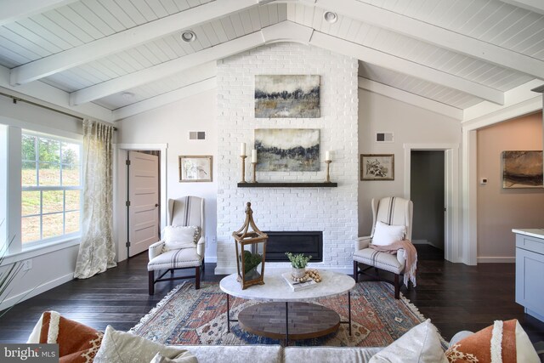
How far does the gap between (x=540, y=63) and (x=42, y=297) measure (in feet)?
19.6

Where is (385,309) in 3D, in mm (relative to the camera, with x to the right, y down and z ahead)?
(1184, 1340, 2693)

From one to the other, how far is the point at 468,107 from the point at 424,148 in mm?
865

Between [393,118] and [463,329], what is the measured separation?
3106 mm

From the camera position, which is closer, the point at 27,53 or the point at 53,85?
the point at 27,53

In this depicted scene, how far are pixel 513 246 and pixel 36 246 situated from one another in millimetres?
6949

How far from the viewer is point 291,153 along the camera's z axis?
3.90 meters

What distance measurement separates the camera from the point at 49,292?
10.4 feet

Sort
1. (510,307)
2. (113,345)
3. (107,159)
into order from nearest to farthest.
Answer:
(113,345) < (510,307) < (107,159)

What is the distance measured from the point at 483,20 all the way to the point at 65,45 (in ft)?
13.8

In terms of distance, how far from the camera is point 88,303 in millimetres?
2873

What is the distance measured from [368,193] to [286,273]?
2.48 meters

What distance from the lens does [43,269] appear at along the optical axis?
10.5ft

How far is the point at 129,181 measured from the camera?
15.1 ft

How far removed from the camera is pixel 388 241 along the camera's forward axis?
11.3ft

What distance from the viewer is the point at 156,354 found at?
0.89 meters

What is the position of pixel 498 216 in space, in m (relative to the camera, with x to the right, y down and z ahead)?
(3.72, 0.57, 4.23)

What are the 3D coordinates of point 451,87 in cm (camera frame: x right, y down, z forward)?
(241, -126, 346)

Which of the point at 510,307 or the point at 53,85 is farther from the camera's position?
the point at 53,85

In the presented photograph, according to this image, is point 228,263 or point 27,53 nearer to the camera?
point 27,53

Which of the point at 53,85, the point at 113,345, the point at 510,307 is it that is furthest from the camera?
the point at 53,85

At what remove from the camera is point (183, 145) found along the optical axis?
4.38 m

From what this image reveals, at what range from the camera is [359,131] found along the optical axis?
4309 mm
